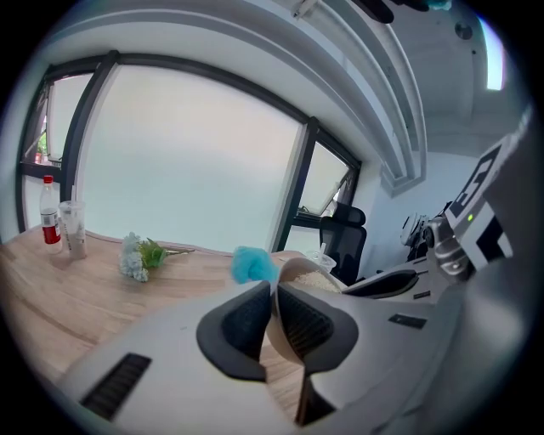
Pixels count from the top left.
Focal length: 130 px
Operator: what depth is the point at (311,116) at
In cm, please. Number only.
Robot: 87.8
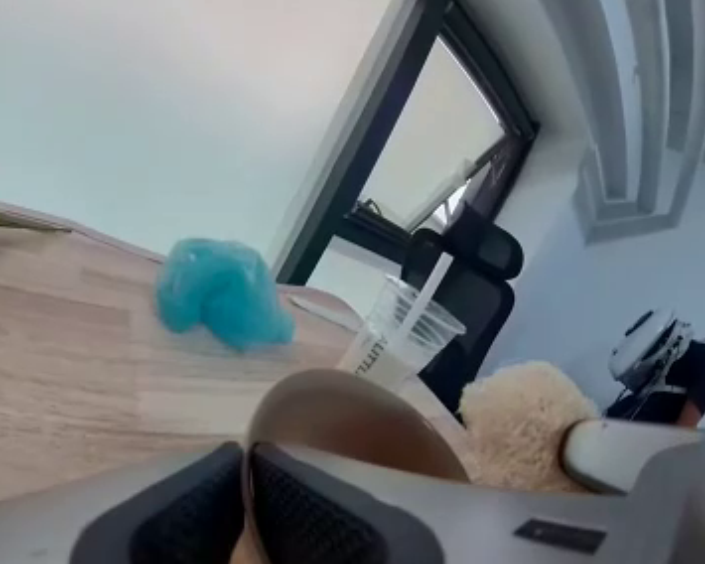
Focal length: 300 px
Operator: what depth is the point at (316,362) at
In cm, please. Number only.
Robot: 40.3
